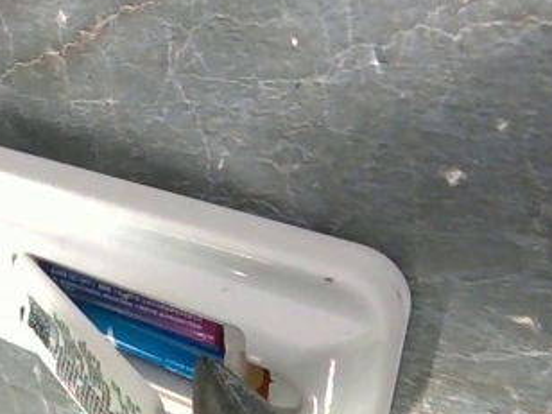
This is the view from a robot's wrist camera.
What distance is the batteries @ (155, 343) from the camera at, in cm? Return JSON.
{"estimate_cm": 15.2}
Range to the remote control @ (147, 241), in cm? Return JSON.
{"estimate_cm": 14.8}
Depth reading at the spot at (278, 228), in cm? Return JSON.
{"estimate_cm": 14.4}
